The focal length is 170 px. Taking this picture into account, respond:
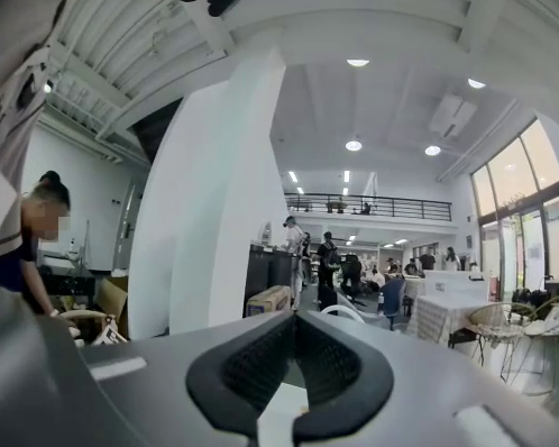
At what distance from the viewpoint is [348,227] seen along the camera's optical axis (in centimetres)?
638.9

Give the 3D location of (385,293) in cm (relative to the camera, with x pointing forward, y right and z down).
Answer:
(166.7, 123.3, 82.9)

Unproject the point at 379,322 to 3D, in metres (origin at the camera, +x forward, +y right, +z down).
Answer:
(0.907, 0.657, 0.666)

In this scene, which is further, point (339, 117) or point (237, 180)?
point (339, 117)

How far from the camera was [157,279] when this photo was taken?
1232 mm

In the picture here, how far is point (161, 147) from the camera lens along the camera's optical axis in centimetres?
127.2

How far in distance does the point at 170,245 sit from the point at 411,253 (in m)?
8.322

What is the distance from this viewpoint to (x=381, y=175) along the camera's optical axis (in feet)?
21.019

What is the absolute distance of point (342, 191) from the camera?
25.518ft

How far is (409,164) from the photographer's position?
5858 millimetres

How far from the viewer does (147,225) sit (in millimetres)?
1164

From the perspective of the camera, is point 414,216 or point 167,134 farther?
point 414,216

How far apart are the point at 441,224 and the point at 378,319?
22.996ft

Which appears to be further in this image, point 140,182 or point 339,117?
point 339,117

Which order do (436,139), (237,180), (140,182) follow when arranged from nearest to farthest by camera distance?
(237,180) < (140,182) < (436,139)

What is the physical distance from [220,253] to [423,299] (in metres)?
1.934

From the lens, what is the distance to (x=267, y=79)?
0.814 m

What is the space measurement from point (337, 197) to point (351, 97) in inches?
158.50

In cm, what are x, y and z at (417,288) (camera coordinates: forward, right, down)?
(226.4, 235.9, 112.2)

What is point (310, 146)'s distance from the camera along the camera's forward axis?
661.3 centimetres

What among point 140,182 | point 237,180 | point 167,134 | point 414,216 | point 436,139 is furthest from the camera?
point 414,216

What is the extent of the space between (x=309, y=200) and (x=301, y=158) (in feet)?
6.325

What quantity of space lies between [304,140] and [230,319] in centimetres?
695.8
